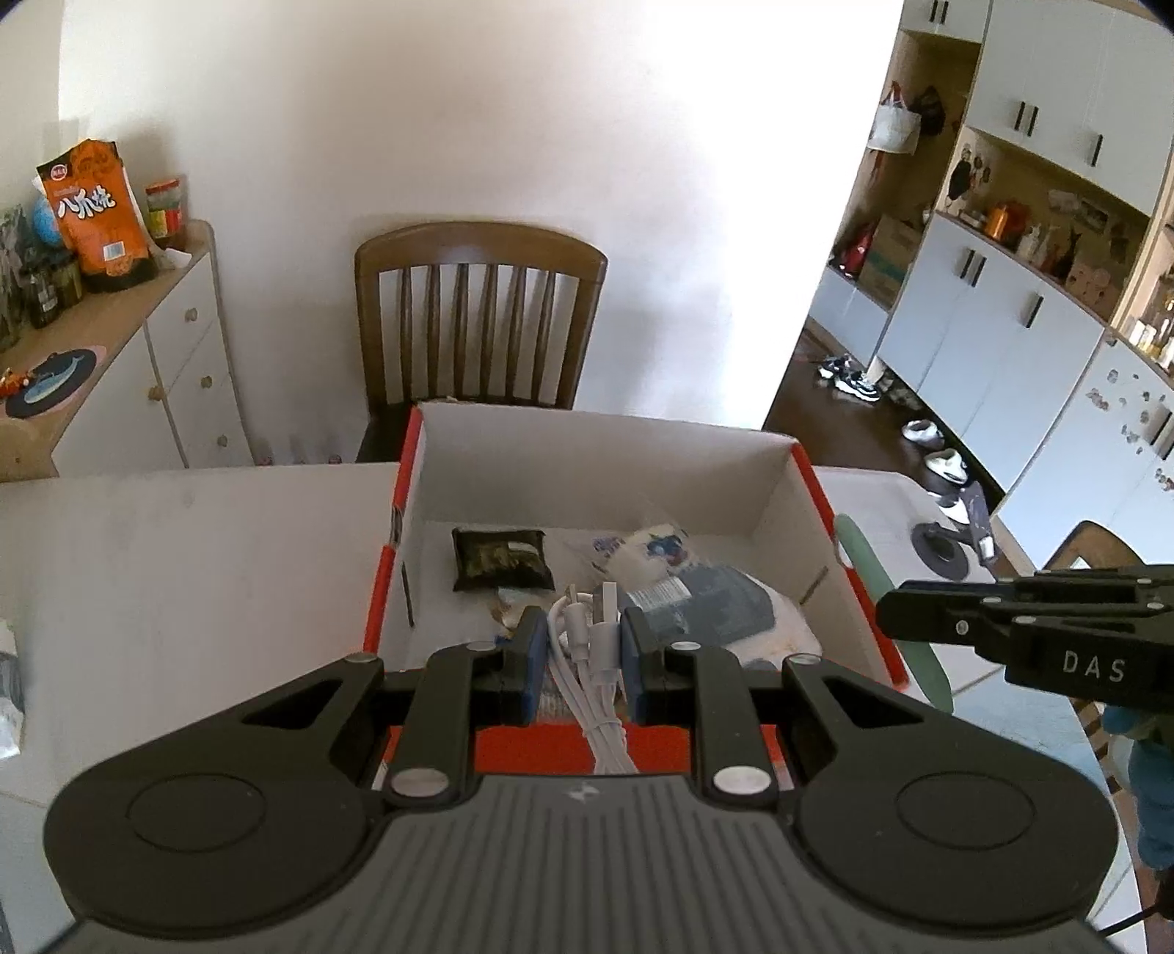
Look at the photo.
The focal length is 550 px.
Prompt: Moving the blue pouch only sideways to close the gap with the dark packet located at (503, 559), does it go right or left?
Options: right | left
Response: left

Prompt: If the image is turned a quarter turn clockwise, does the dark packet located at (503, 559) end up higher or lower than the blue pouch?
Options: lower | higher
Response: higher

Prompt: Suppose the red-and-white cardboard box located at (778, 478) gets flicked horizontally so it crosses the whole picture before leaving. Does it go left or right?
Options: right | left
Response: left

